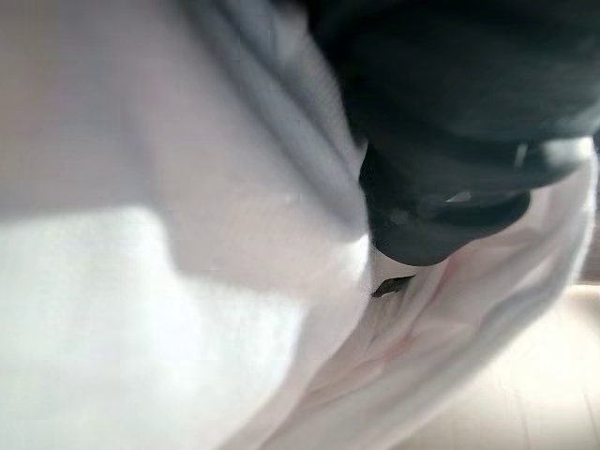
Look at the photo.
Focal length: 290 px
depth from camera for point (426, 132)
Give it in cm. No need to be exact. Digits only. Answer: 6
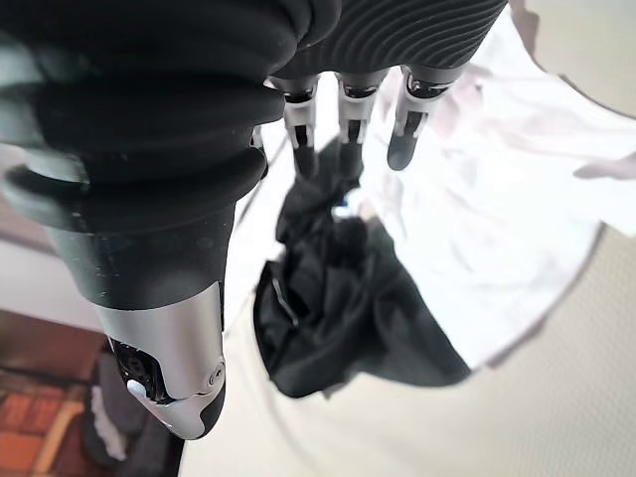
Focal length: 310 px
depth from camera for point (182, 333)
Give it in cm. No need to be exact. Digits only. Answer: 8
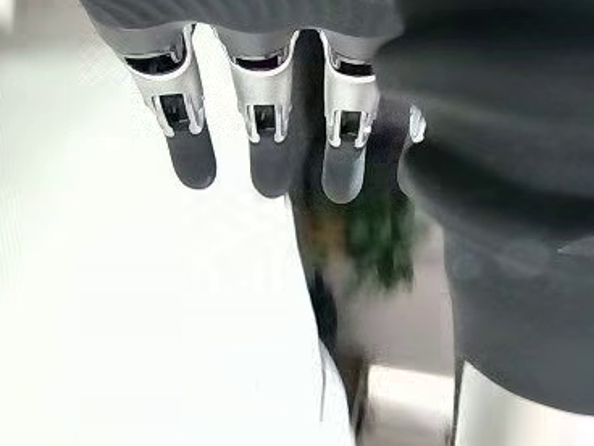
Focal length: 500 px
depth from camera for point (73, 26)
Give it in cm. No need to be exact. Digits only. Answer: 43
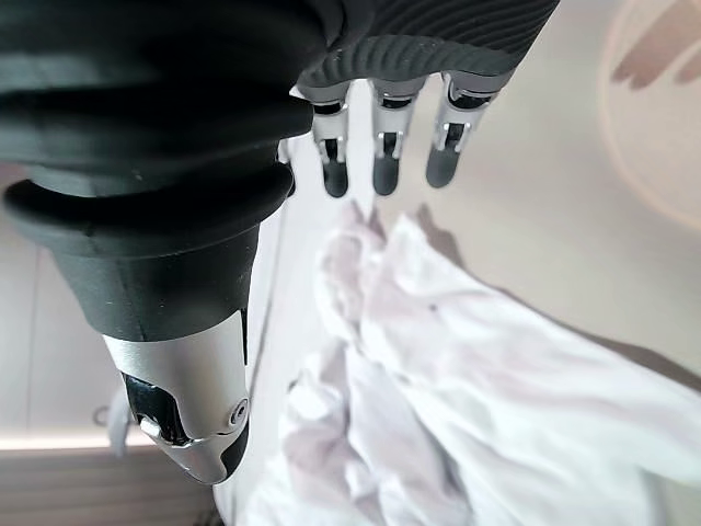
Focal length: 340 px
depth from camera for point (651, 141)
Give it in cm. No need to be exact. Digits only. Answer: 20
